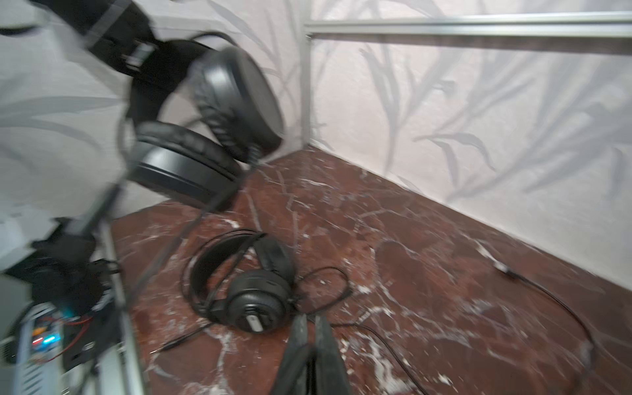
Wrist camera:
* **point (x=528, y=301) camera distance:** 40 cm
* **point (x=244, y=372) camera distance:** 32 cm
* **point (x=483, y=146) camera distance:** 54 cm
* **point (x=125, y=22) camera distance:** 23 cm
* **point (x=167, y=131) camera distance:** 18 cm
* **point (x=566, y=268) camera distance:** 46 cm
